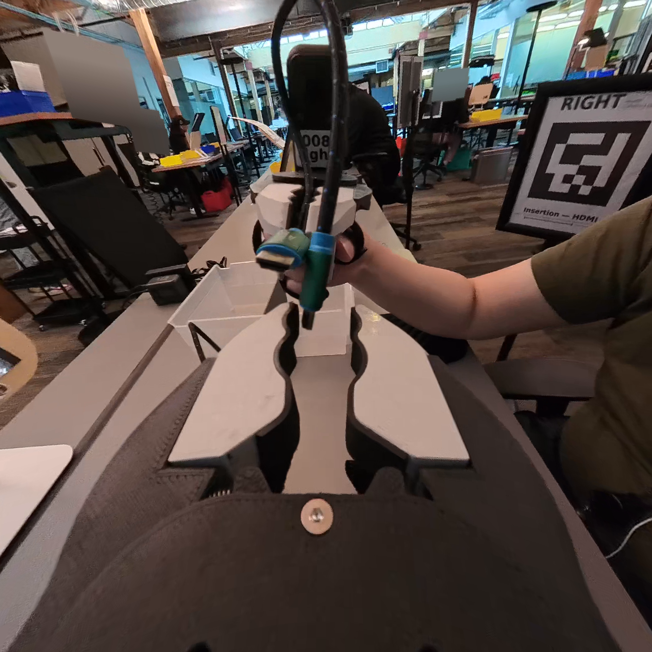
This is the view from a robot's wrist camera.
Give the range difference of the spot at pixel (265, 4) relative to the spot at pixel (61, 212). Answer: 369 cm
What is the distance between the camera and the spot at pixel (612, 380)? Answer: 32 cm
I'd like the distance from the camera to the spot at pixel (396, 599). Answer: 4 cm
